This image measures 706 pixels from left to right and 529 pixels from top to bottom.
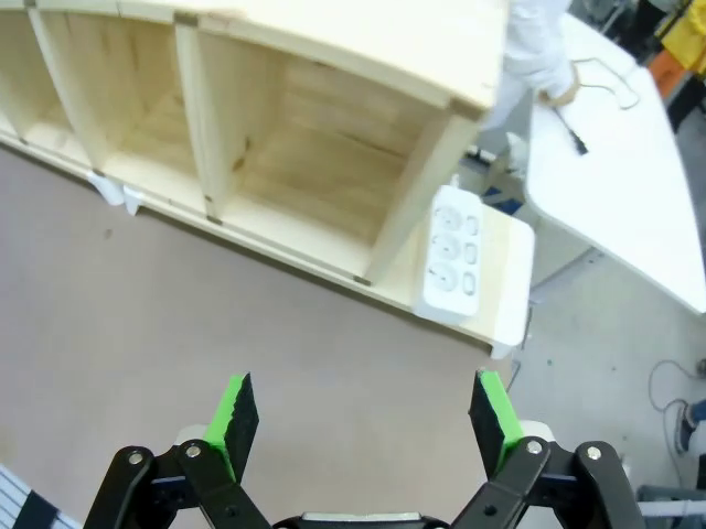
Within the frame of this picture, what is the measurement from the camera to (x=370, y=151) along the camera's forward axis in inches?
20.57

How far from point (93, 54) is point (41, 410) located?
42.6 centimetres

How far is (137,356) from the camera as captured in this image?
16.87 inches

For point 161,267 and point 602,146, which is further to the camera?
point 602,146

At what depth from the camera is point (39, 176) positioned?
0.48m

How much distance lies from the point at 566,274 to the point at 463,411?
665 mm

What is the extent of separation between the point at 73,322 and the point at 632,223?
1.05 meters

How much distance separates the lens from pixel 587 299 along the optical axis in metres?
1.80

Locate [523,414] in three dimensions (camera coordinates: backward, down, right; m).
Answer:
(-1.481, 0.588, 0.699)

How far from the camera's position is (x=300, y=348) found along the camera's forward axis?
47.6 cm

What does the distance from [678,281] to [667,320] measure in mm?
1671

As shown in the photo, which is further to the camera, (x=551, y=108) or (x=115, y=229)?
(x=551, y=108)

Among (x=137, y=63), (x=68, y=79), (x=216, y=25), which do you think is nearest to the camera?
(x=216, y=25)

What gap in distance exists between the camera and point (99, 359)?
0.41m

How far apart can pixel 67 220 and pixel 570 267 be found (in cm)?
108.5

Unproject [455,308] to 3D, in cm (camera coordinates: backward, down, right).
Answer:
(-44.1, 4.0, 11.4)

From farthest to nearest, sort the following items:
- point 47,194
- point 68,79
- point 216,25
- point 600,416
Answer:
point 600,416, point 47,194, point 68,79, point 216,25

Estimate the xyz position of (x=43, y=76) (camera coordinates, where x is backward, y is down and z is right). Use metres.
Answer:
(-0.418, -0.295, -0.467)

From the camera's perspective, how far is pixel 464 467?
1.484 feet

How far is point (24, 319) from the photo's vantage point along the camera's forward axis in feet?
1.33

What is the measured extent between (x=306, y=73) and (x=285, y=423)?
41.8 centimetres

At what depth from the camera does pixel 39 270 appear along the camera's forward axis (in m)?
0.43

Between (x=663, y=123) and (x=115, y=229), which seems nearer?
(x=115, y=229)
